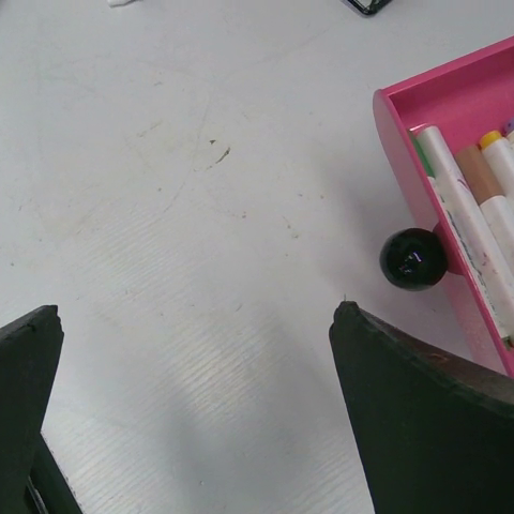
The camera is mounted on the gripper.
For a narrow frame that holds only half the photo, left or right, which half should go in so the black knob is included? Right
Assuming grippers parked at each side edge of the image and the closer one picks things up, will the left gripper pick up the pink drawer at column 465, row 96? No
